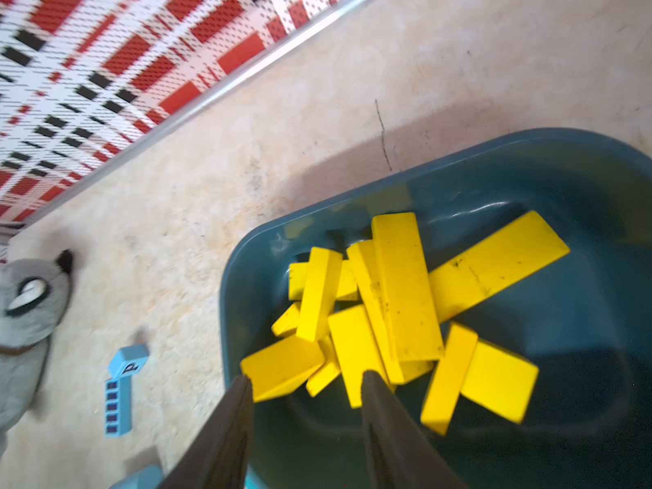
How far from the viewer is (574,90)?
196mm

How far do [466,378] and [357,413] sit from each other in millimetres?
86

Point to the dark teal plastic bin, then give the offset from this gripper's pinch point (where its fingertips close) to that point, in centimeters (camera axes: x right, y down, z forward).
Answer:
[536,141], offset (10.9, -9.6, 4.6)

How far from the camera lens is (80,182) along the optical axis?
457mm

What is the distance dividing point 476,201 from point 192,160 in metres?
0.312

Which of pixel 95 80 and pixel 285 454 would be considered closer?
pixel 285 454

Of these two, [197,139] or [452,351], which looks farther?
[197,139]

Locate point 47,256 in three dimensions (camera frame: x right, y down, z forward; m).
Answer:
(-0.489, 0.020, 0.438)

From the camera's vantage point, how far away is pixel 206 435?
66 mm

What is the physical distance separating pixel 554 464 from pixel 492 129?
19.4 centimetres

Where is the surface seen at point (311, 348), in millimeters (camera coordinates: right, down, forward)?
(-12, 73, 209)

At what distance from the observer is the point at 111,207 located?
0.384m

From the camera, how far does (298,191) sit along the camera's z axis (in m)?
0.267

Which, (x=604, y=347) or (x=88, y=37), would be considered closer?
(x=604, y=347)

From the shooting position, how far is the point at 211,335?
0.280 m

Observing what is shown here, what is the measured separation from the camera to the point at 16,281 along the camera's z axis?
1.053 ft

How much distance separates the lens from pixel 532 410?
17.6 centimetres

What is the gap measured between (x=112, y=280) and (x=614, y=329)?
0.497 metres
